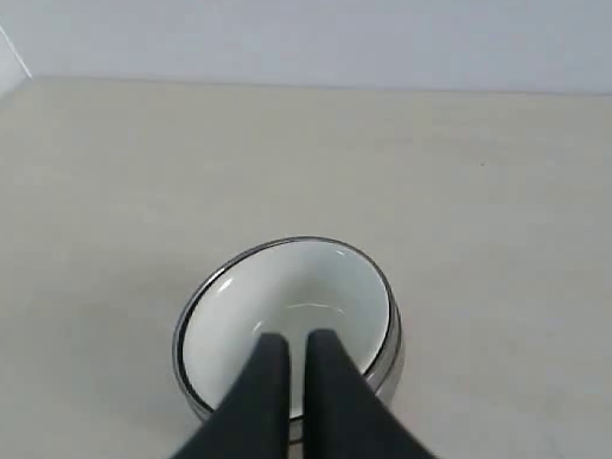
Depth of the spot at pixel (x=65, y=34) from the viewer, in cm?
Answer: The z-distance from the camera to the spot at pixel (x=65, y=34) is 84.9 cm.
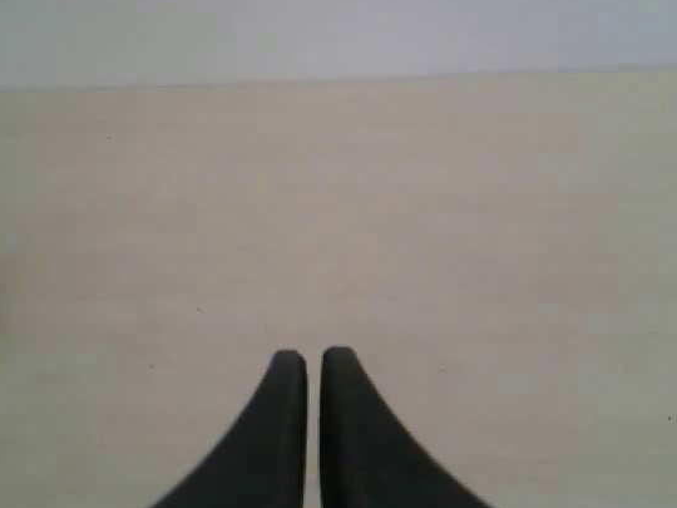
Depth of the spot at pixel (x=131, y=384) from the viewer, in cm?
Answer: The z-distance from the camera to the spot at pixel (x=131, y=384) is 34.2 cm.
